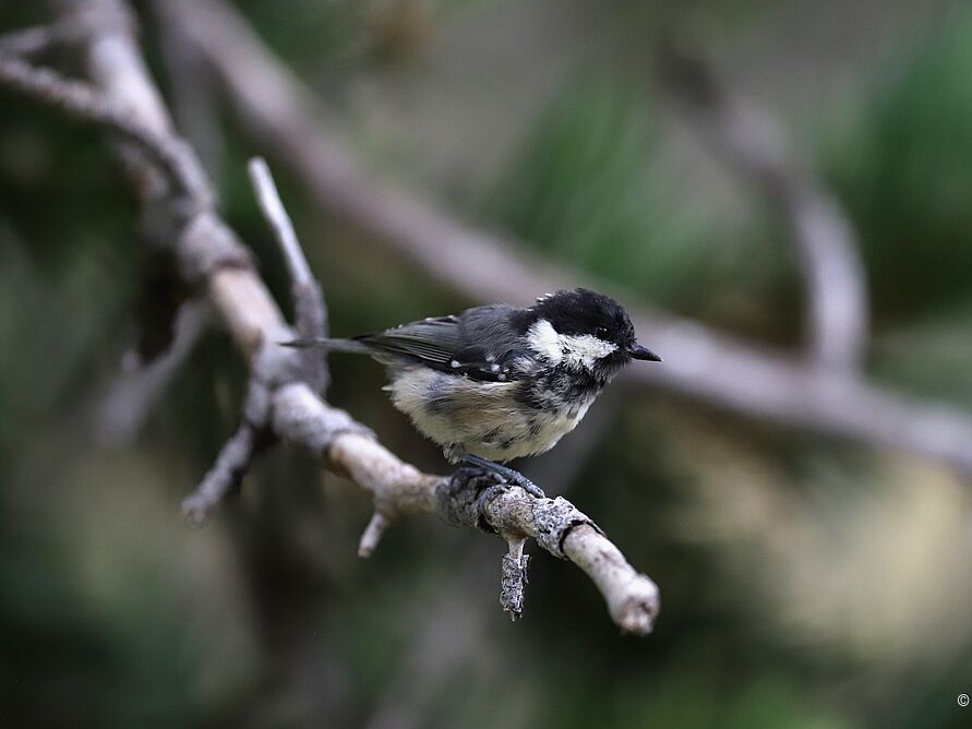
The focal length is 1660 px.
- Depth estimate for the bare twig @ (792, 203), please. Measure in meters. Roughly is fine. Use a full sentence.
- The distance between the lens and the bare twig @ (792, 203) is 0.61 meters.
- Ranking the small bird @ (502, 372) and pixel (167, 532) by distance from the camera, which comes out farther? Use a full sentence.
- Depth comparison of the small bird @ (502, 372) and pixel (167, 532): the farther is pixel (167, 532).
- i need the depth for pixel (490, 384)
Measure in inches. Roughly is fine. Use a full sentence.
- Seen from the camera, pixel (490, 384) lies at a depth of 19 inches.
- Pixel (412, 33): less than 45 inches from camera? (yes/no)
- yes
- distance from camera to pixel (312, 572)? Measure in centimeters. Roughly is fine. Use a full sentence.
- Along the camera's viewing axis, pixel (312, 572) is 53 centimeters out.
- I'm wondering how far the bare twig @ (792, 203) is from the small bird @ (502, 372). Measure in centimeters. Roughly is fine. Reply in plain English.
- Straight-line distance, the small bird @ (502, 372) to the bare twig @ (792, 203): 17 centimeters.
